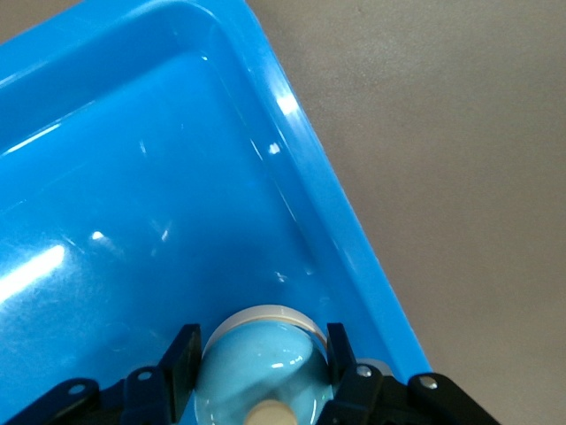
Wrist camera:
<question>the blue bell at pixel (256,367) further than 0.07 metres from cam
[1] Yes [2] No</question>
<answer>[1] Yes</answer>
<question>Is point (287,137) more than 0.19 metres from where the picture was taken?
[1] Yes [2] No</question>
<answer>[2] No</answer>
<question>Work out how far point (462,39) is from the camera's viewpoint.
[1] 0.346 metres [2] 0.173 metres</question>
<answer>[2] 0.173 metres</answer>
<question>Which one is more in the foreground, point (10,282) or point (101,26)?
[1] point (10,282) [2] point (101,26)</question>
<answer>[2] point (101,26)</answer>
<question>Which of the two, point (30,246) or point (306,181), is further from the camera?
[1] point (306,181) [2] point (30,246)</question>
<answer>[2] point (30,246)</answer>
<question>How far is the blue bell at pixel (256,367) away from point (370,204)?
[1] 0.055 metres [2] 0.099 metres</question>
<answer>[2] 0.099 metres</answer>
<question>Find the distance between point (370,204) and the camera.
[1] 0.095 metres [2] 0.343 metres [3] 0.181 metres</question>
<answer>[3] 0.181 metres</answer>
